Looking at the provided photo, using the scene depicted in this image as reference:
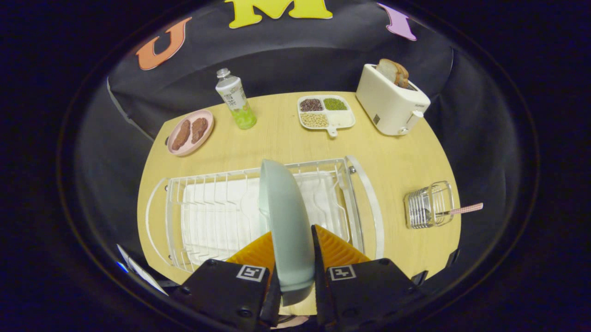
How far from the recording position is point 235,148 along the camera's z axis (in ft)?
1.269

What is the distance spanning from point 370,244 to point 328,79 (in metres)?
0.645

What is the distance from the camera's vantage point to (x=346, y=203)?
11.69 inches

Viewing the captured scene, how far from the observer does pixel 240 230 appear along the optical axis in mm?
278

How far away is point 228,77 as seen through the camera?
0.238 metres

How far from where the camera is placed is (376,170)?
1.106 ft

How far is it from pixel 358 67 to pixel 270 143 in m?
0.496

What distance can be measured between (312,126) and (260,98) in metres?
0.278

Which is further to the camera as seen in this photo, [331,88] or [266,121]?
[331,88]

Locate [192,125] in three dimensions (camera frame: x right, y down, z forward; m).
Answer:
(-0.403, -0.194, 0.426)

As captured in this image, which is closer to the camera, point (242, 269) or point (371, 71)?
point (242, 269)

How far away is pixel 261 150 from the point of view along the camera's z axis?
1.243 feet

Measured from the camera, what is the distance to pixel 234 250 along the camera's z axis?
0.254 m

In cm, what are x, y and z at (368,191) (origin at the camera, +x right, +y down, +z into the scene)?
(9.6, 3.4, 19.0)

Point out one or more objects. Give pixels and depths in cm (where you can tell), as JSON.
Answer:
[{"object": "basket", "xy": [427, 205]}, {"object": "tabletop", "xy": [277, 133], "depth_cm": 40.6}, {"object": "toaster", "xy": [390, 106], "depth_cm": 28.4}, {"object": "plate", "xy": [286, 221]}, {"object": "spoon", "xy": [464, 209]}, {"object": "dish rack", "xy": [208, 208], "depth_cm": 30.1}]

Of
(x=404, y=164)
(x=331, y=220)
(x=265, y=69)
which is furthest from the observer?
(x=265, y=69)

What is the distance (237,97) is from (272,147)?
0.578 ft

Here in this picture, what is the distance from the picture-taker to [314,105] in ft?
1.477
